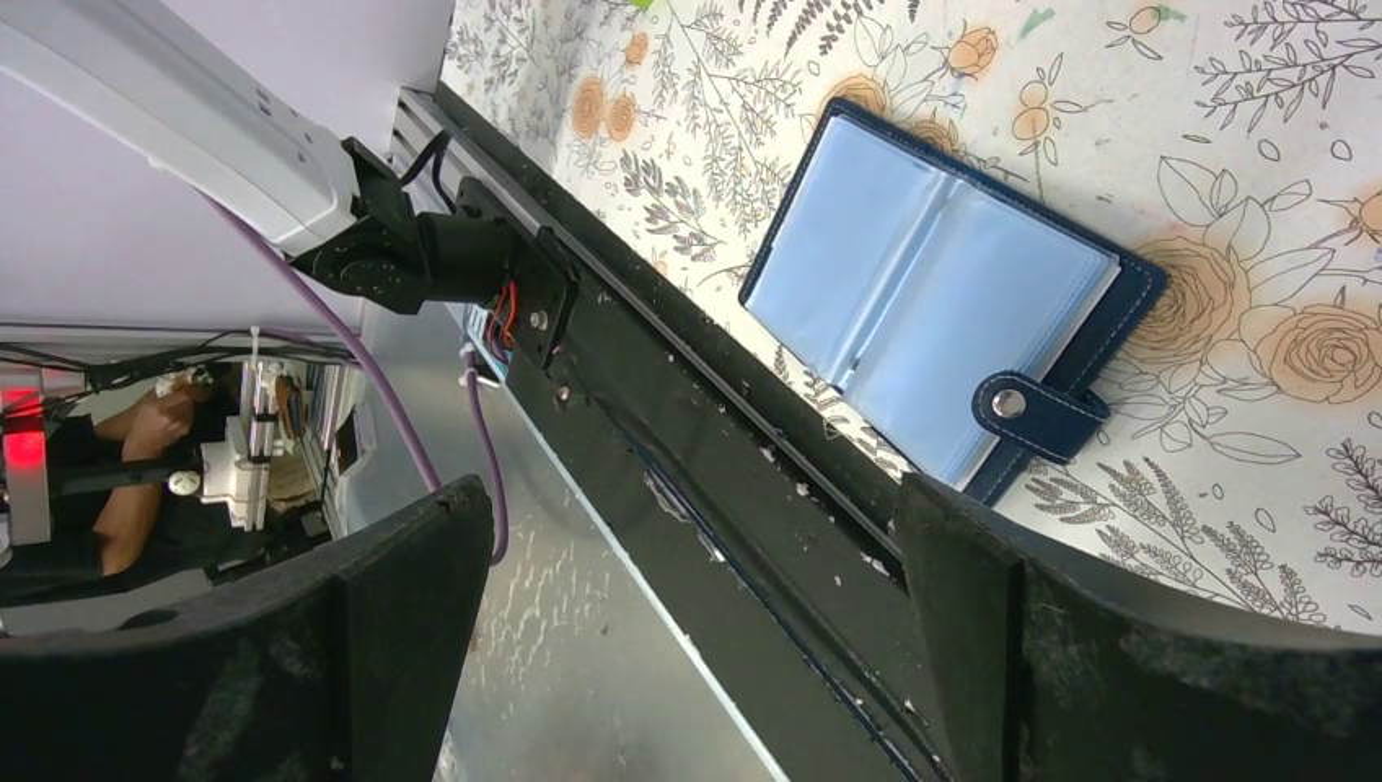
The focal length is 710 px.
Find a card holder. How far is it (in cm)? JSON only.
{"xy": [947, 300], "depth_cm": 25.7}
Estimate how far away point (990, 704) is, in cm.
10.0
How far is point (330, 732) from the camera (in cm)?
8.4
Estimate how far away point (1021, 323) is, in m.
0.235
